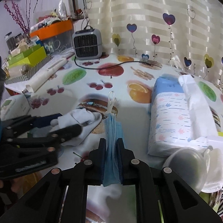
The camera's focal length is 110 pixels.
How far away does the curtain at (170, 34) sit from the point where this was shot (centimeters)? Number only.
34.7
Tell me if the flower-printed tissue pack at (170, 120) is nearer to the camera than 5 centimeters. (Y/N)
N
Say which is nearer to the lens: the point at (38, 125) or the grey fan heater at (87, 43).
point at (38, 125)
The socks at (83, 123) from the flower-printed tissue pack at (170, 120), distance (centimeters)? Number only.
12.9
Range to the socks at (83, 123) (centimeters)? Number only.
16.3
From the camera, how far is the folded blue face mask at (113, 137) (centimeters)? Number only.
11.7
